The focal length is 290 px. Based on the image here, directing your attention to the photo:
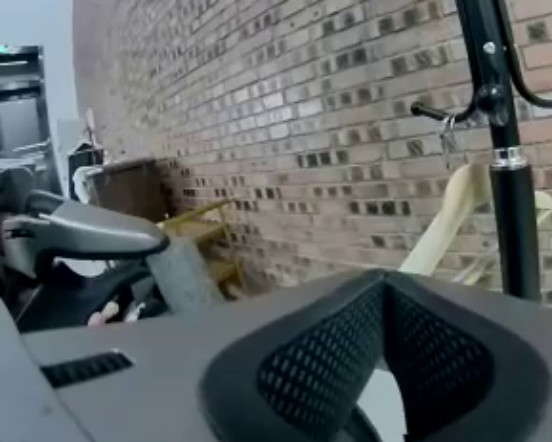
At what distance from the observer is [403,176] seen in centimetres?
78.8

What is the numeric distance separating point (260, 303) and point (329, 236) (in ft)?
3.423

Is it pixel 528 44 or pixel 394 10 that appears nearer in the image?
pixel 528 44

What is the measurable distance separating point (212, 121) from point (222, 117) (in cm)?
9.6

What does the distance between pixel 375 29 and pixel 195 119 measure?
3.741 feet

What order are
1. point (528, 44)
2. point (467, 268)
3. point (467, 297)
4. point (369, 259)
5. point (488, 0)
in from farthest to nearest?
1. point (369, 259)
2. point (467, 268)
3. point (528, 44)
4. point (488, 0)
5. point (467, 297)

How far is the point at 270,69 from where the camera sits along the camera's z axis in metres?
1.026

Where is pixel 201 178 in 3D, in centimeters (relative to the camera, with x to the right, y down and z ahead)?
(-42.3, -22.3, 172.2)

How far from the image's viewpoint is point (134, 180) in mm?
1719

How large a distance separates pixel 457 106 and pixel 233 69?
962 mm

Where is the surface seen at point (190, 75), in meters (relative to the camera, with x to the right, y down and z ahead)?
(-0.499, -0.725, 1.478)

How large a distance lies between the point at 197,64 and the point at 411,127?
1.172m

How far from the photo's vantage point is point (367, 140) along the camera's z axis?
2.720ft

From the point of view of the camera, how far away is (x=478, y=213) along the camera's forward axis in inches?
26.06

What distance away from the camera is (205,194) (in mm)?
1744

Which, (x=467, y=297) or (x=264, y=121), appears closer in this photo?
(x=467, y=297)

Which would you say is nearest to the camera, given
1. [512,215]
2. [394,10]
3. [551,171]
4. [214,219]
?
[512,215]

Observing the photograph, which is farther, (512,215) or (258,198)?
(258,198)

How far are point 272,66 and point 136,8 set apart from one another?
5.437ft

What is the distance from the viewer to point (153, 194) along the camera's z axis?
72.40 inches

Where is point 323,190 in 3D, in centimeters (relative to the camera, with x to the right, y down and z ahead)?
(16.7, -10.6, 105.0)

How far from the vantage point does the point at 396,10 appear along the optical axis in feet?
1.938

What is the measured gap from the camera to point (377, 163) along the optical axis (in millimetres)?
838
